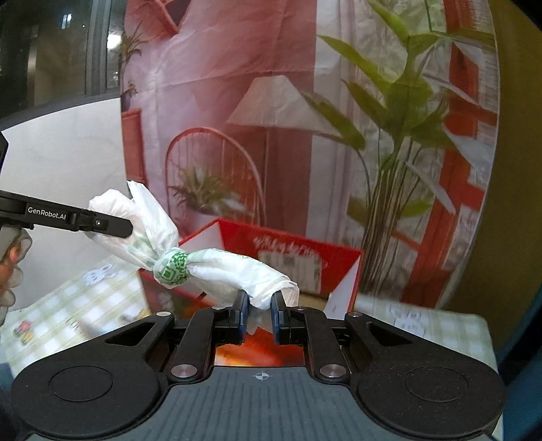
Query: Report the depth value at point <226, 164>.
Result: 64.8 centimetres
Query: At which pixel can you see the red box, and how far away, in centimetres?
Result: <288, 251>, 48.4 centimetres
Query: Which has the larger depth value, point <100, 325> or point <128, 89>?
Result: Point <128, 89>
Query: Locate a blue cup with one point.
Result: I'd need a view that shows the blue cup, and this one doesn't.
